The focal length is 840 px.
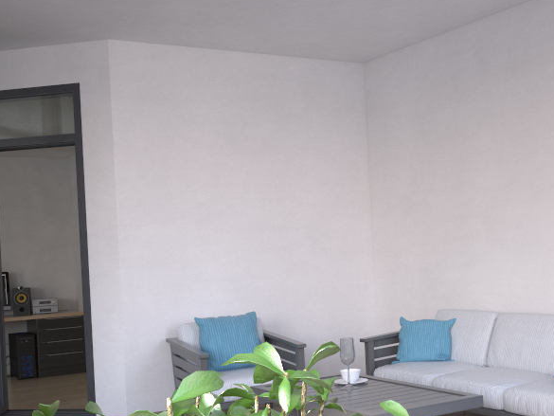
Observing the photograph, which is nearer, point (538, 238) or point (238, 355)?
point (238, 355)

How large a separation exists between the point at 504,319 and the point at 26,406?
190 inches

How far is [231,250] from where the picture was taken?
677 cm

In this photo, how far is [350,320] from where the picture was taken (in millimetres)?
7265

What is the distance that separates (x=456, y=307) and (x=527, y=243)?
92cm

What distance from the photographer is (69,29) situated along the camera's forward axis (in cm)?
614

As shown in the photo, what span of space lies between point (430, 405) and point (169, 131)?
11.1ft

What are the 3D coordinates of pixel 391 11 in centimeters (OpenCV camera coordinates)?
(80, -137, 590)

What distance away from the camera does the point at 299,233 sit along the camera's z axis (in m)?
7.08

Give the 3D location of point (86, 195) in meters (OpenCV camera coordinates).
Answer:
(-1.42, -0.09, 6.43)

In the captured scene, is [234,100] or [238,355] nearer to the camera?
[238,355]

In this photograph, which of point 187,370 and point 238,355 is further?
point 187,370

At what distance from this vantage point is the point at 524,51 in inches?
227

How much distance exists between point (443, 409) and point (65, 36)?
394 cm

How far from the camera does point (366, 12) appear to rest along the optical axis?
5911mm

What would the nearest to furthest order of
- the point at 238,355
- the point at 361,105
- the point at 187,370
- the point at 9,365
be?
the point at 238,355 → the point at 187,370 → the point at 361,105 → the point at 9,365

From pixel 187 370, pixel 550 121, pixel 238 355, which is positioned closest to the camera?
pixel 238 355

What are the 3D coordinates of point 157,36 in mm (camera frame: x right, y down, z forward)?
(-875, -1264, 6384)

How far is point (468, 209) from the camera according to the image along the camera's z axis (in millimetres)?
6303

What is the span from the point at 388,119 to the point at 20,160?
5.53 m

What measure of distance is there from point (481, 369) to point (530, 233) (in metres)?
1.02

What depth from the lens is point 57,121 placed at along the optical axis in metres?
6.55

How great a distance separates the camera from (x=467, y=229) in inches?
249
